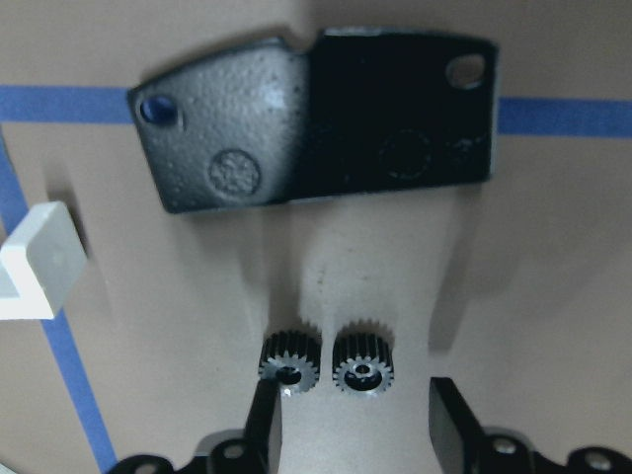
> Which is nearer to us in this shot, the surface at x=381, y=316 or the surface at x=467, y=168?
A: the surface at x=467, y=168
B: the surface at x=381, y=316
A
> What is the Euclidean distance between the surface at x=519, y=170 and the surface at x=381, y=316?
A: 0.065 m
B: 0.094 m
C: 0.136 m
A
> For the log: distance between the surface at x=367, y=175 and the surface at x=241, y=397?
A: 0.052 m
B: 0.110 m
B
